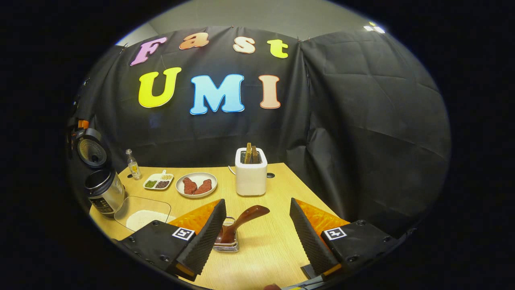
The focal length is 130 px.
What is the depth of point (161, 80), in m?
0.565
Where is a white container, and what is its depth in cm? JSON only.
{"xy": [251, 172], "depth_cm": 46.0}
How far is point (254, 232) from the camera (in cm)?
30.6
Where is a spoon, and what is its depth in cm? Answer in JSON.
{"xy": [256, 210], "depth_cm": 19.9}
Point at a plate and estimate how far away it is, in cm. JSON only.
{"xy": [197, 176], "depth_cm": 59.9}
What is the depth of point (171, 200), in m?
0.403
